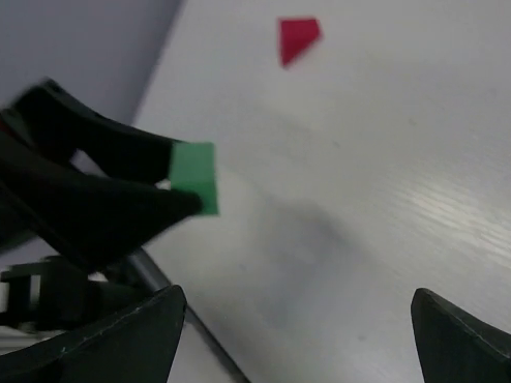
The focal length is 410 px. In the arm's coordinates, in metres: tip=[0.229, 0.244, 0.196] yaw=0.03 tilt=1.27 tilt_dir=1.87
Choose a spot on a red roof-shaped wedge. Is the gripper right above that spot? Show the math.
Red roof-shaped wedge: pixel (299, 32)
Where the gripper would land: (473, 330)
Gap right in the image ≈ -0.136 m
Gap up in the image ≈ 0.318 m
Image right, in the arm's axes = (cos(yaw), sin(yaw)) = (cos(0.03), sin(0.03)) = (1.000, 0.030)
Image up, in the arm's axes = (-sin(yaw), cos(yaw)) = (-0.030, 1.000)
Move = gap right × image right + gap up × image up = -0.136 × (1.000, 0.030) + 0.318 × (-0.030, 1.000) = (-0.146, 0.314) m
Goal = tip + move = (0.229, 0.244) + (-0.146, 0.314) = (0.083, 0.558) m
Distance to move = √((-0.146)² + 0.314²) = 0.346 m
Lined up (within 0.02 m)? 0.346 ≥ 0.02, so no
